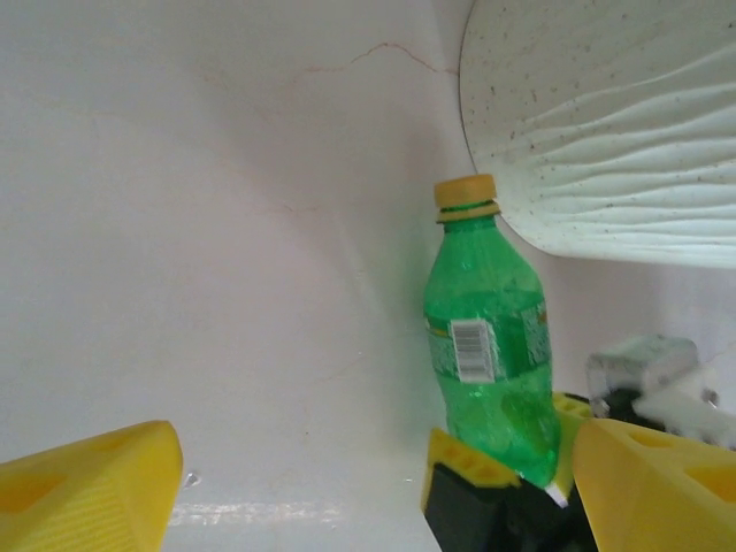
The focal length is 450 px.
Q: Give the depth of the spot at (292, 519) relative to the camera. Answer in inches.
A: 9.1 in or so.
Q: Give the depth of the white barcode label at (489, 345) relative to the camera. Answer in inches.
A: 8.3 in or so.
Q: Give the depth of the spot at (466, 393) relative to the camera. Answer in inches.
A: 8.8 in or so.
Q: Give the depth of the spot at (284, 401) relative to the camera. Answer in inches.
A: 9.0 in or so.
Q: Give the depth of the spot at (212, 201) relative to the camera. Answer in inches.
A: 8.2 in or so.
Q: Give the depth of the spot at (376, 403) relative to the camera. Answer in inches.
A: 10.1 in or so.
